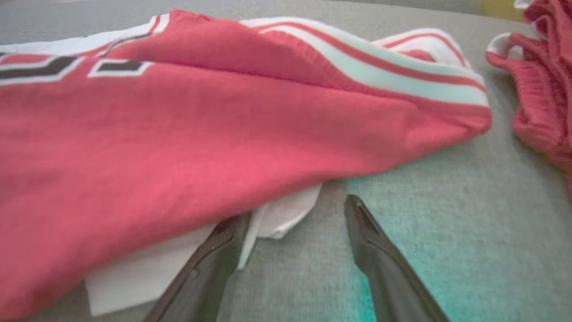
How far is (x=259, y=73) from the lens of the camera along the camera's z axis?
9.5 cm

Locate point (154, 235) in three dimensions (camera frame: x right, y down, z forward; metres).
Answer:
(-0.044, 0.025, 0.078)

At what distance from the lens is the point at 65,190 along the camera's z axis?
7.7 centimetres

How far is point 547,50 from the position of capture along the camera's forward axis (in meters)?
0.119

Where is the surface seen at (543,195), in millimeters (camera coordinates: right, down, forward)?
(126, 16, 105)

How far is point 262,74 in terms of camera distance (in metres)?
0.095

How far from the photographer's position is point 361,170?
0.104 m

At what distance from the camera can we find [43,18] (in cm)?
23.7

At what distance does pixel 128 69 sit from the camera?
89mm

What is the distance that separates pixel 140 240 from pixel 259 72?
73 millimetres

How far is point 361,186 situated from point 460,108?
0.057m

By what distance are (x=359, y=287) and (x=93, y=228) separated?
93 millimetres

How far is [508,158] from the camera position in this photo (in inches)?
4.61

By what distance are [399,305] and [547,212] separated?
10.3 centimetres

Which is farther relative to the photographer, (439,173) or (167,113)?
(439,173)

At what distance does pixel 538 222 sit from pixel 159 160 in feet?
0.538

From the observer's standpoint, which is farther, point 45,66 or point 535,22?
point 535,22

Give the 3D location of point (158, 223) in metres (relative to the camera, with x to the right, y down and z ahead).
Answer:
(-0.042, 0.021, 0.077)

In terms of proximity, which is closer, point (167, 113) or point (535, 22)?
point (167, 113)

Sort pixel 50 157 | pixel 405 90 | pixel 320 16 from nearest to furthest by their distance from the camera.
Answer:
1. pixel 50 157
2. pixel 405 90
3. pixel 320 16

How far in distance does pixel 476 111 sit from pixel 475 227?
53 mm

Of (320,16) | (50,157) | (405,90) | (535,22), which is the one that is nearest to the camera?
(50,157)

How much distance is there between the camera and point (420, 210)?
3.97 inches
